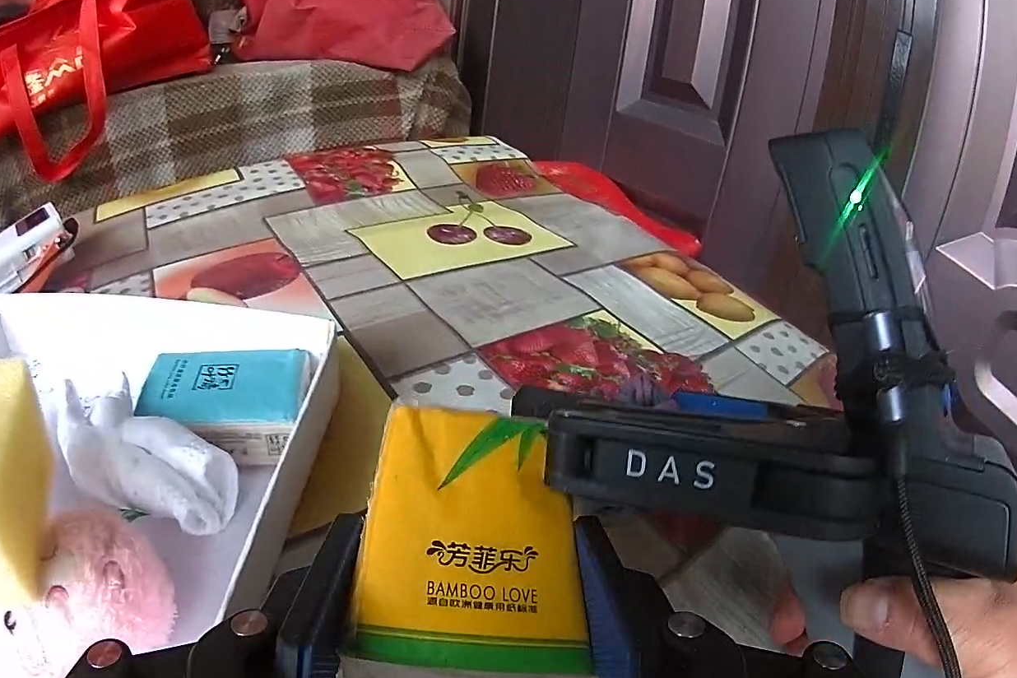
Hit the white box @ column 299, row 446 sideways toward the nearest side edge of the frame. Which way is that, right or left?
Left
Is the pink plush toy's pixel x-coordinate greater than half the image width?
No
